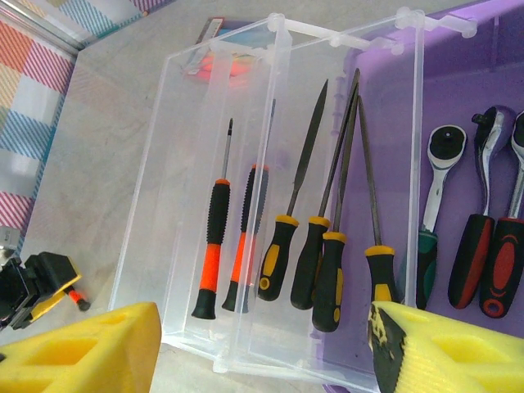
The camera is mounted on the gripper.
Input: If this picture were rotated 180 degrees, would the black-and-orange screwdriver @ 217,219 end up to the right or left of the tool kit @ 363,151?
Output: right
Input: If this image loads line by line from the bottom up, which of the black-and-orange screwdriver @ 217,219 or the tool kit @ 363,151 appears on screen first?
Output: the black-and-orange screwdriver
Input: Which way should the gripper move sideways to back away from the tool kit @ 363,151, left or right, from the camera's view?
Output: left
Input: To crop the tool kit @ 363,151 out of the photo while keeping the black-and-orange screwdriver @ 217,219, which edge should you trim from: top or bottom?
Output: top
